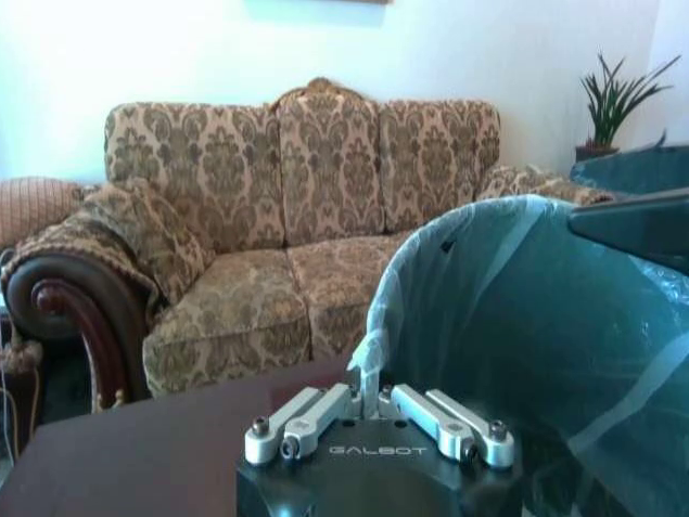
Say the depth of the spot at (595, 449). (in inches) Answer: 11.2
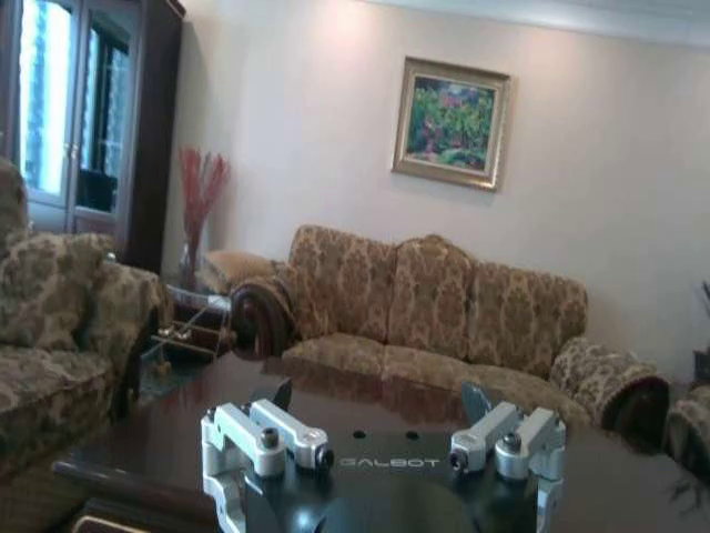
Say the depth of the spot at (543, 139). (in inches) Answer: 106.5
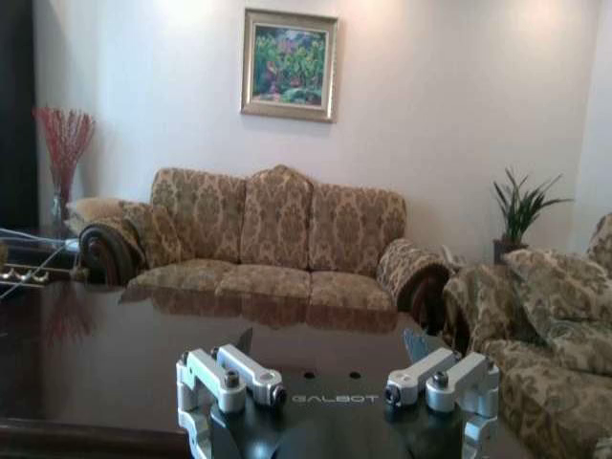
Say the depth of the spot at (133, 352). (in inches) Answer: 38.8
